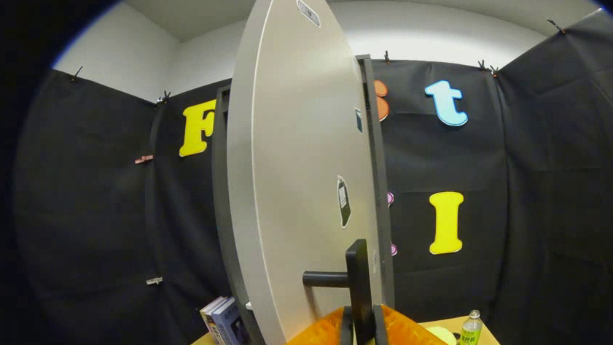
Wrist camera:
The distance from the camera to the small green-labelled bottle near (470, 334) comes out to 0.347 m.
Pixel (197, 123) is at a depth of 1.092 m.
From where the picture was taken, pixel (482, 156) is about 0.826 m away.
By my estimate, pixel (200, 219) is 1.016 m from the camera.
